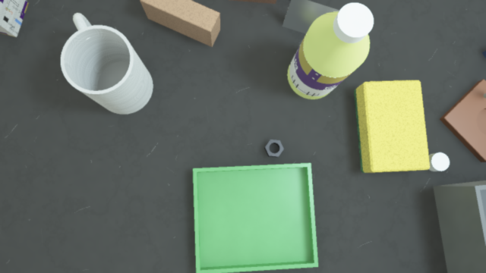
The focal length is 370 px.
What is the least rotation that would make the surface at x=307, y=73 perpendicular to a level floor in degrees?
0 degrees
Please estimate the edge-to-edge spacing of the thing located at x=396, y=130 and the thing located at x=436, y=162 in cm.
1.3cm
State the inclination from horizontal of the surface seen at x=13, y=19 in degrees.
90 degrees
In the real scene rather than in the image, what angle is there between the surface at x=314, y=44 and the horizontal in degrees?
61 degrees
